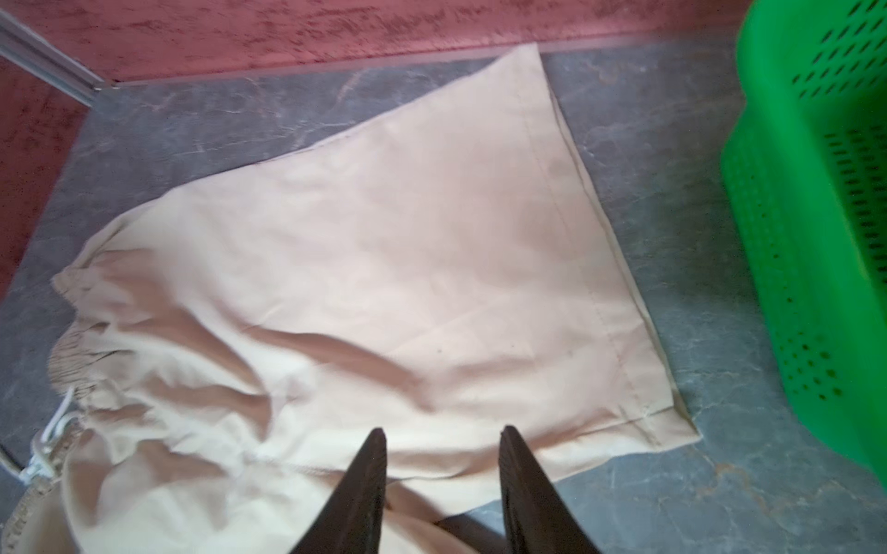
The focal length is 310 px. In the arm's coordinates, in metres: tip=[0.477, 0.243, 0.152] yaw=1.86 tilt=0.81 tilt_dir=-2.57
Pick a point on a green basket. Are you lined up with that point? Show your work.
Green basket: pixel (805, 153)
Where the gripper would land if it went straight down: (489, 403)
Offset right in the picture ≈ 0.147 m
Offset up in the picture ≈ 0.100 m
Picture right, in the arm's axes = (cos(yaw), sin(yaw)) = (cos(1.86), sin(1.86)) = (-0.285, 0.958)
Picture up, in the arm's axes = (-sin(yaw), cos(yaw)) = (-0.958, -0.285)
Move = offset right × picture right + offset up × picture up = 0.147 × (-0.285, 0.958) + 0.100 × (-0.958, -0.285) = (-0.138, 0.112) m
Target = tip + move = (0.477, 0.243) + (-0.138, 0.112) = (0.339, 0.355) m
Distance to move = √((-0.138)² + 0.112²) = 0.178 m
Lined up (within 0.02 m)? 0.178 ≥ 0.02, so no
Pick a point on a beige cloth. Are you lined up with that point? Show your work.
Beige cloth: pixel (392, 280)
Where the gripper would land if it went straight down: (489, 403)
Offset right in the picture ≈ -0.075 m
Offset up in the picture ≈ 0.090 m
Picture right, in the arm's axes = (cos(yaw), sin(yaw)) = (cos(1.86), sin(1.86)) = (-0.285, 0.958)
Picture up, in the arm's axes = (-sin(yaw), cos(yaw)) = (-0.958, -0.285)
Move = offset right × picture right + offset up × picture up = -0.075 × (-0.285, 0.958) + 0.090 × (-0.958, -0.285) = (-0.065, -0.097) m
Target = tip + move = (0.477, 0.243) + (-0.065, -0.097) = (0.412, 0.146) m
Distance to move = √((-0.065)² + (-0.097)²) = 0.117 m
Lined up (within 0.02 m)? 0.117 ≥ 0.02, so no
